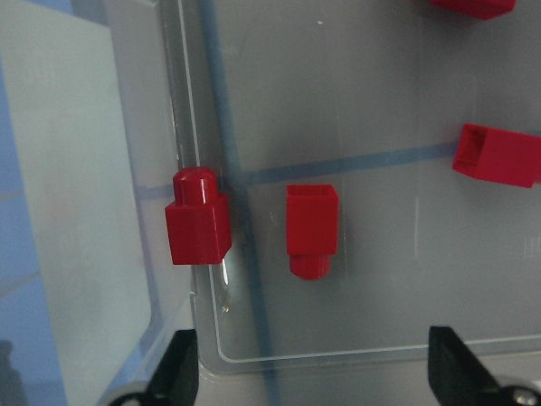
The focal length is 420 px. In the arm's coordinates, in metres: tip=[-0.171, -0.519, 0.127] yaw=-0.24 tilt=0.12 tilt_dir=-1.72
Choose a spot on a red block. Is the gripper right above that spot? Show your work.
Red block: at (198, 216)
Spot straight below the gripper: (297, 251)
Gap right in the picture ~ -0.058 m
Gap up in the picture ~ 0.023 m
Picture right, in the arm's axes = (cos(yaw), sin(yaw)) = (cos(-0.24), sin(-0.24)) = (0.971, -0.238)
Picture up, in the arm's axes = (-sin(yaw), cos(yaw)) = (0.238, 0.971)
Move = gap right * picture right + gap up * picture up = -0.058 * (0.971, -0.238) + 0.023 * (0.238, 0.971) = (-0.051, 0.036) m
Target = tip + move = (-0.171, -0.519) + (-0.051, 0.036) = (-0.222, -0.483) m
Length of the move = sqrt((-0.051)**2 + 0.036**2) = 0.062 m
Lined up (within 0.02 m)? 0.062 >= 0.02, so no
